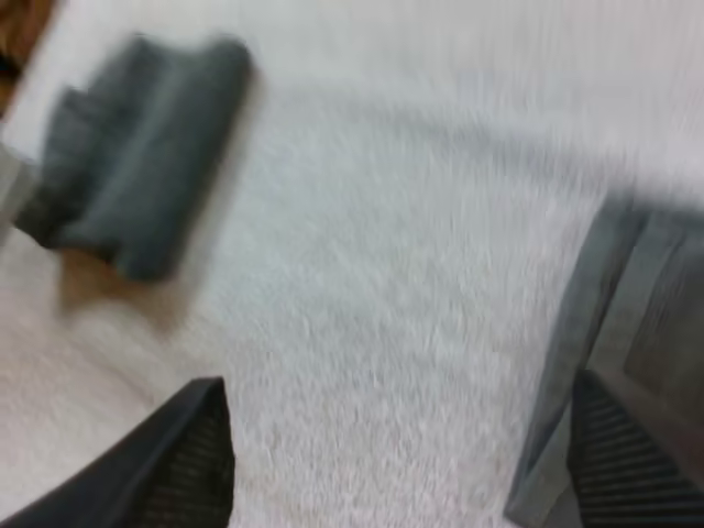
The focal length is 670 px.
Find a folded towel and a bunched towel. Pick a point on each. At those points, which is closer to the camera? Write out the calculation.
Folded towel: at (639, 308), depth ≈ 29.9 cm
Bunched towel: at (144, 153), depth ≈ 43.1 cm
Compare the depths: 29.9 < 43.1
Answer: folded towel
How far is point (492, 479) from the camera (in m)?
0.314
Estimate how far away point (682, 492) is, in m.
0.080
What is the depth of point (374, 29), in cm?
40.6
